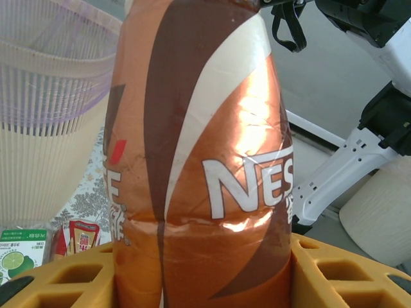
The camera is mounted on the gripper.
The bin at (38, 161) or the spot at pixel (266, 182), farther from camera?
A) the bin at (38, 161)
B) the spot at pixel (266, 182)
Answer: A) the bin at (38, 161)
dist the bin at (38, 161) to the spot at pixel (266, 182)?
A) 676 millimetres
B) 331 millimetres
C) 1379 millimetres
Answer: B) 331 millimetres
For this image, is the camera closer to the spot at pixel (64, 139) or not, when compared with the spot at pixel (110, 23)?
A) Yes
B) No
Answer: A) Yes
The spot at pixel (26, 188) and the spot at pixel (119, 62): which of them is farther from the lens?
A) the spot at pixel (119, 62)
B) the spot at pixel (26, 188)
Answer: B) the spot at pixel (26, 188)
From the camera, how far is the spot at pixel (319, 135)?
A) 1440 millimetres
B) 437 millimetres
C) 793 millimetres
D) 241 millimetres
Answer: C) 793 millimetres
